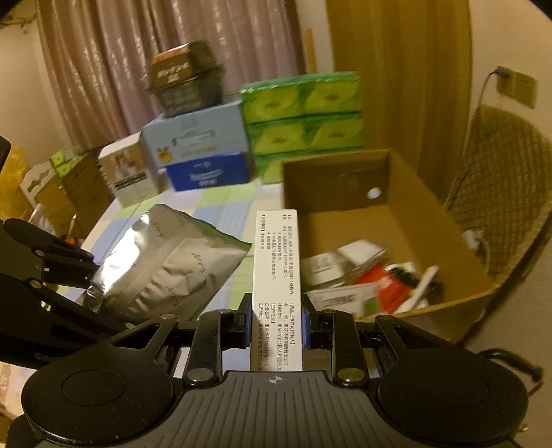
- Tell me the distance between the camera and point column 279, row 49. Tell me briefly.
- Depth: 44.9 inches.
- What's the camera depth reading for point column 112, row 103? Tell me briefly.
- Around 50.3 inches.
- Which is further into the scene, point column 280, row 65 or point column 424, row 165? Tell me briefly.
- Looks like point column 280, row 65.
